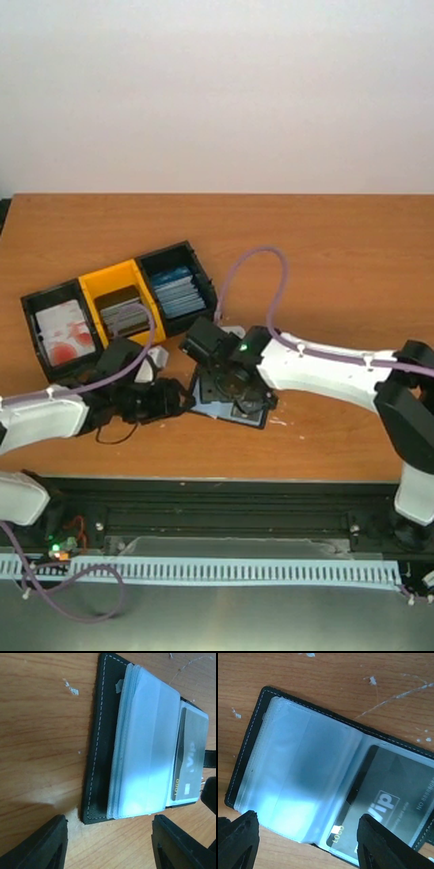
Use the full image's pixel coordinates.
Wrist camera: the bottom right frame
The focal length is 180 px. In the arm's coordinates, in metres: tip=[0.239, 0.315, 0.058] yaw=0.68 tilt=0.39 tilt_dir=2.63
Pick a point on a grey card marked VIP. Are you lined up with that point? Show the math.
Grey card marked VIP: at (397, 796)
Where the gripper would land: (317, 799)
Error right in the picture ≈ 0.056 m
Error up in the picture ≈ 0.002 m
Picture right, in the arm's axes = (cos(yaw), sin(yaw)) = (cos(0.68), sin(0.68)) = (0.778, 0.629)
Picture up, in the arm's axes = (-sin(yaw), cos(yaw)) = (-0.629, 0.778)
Move = error right × picture right + error up × picture up = 0.056 × (0.778, 0.629) + 0.002 × (-0.629, 0.778) = (0.042, 0.037) m
Target = tip + move = (0.239, 0.315) + (0.042, 0.037) = (0.281, 0.352) m
Length of the move = √(0.042² + 0.037²) = 0.056 m
Lined up (within 0.02 m)? 0.056 ≥ 0.02, so no
